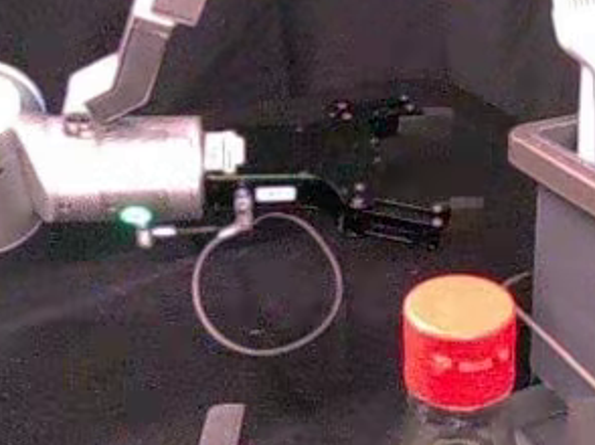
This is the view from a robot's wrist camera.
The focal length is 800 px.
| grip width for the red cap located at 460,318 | 1.1 inches. |
